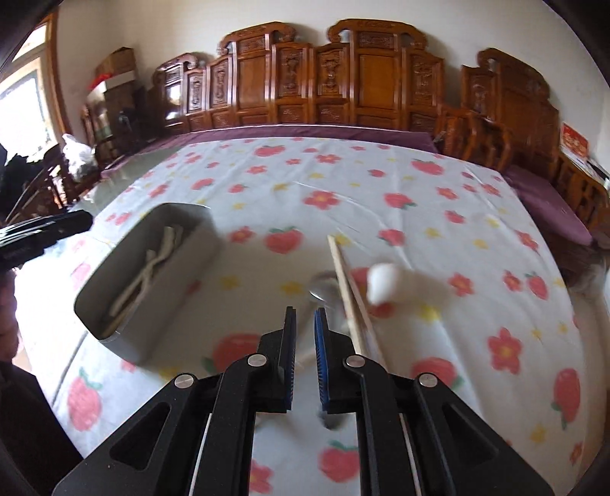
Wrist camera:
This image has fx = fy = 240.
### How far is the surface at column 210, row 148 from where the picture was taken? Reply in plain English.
Its depth is about 62.9 cm.

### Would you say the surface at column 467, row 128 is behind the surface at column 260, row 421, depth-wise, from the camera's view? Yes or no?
Yes

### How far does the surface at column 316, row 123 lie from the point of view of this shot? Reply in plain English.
Roughly 113.0 cm from the viewpoint.

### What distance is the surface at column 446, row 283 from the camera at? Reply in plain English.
It's roughly 23.7 cm from the lens.

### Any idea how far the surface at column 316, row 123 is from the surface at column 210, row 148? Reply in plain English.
Looks like 73.1 cm.

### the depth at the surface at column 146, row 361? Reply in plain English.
Maybe 19.0 cm.

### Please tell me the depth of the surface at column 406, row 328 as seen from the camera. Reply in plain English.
Close to 20.6 cm.

